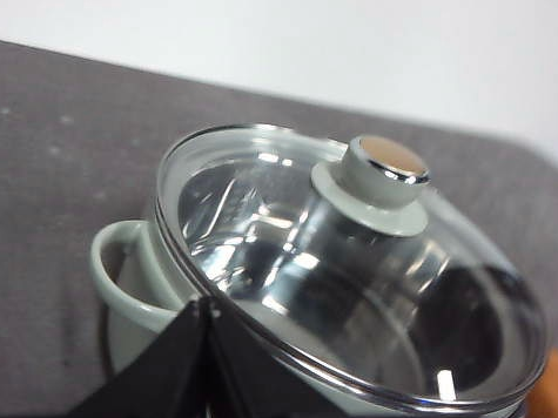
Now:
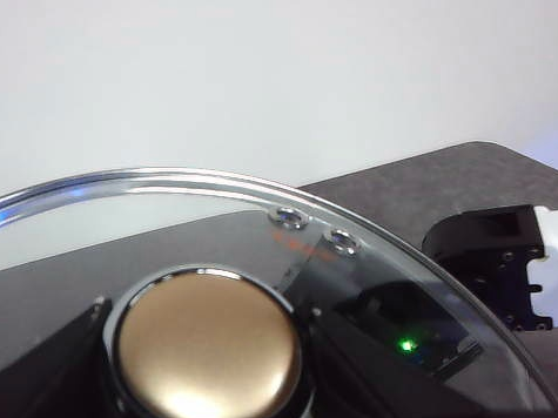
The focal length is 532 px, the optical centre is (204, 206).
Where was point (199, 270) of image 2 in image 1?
moved
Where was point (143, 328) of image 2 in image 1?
moved
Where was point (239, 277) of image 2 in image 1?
moved
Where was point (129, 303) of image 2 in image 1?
moved
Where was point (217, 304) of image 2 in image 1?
moved
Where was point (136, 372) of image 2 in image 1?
moved
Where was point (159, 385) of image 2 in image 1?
moved
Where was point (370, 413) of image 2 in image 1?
on the gripper
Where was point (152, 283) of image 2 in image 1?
moved
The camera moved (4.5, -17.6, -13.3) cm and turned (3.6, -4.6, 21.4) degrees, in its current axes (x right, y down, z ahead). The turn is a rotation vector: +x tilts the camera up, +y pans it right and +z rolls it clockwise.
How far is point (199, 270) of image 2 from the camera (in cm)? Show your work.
Match in image 1: it moved, so can't triangulate
Estimated depth ≈ 11.8 cm
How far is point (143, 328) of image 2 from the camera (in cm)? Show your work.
Match in image 1: it moved, so can't triangulate
Estimated depth ≈ 10.5 cm
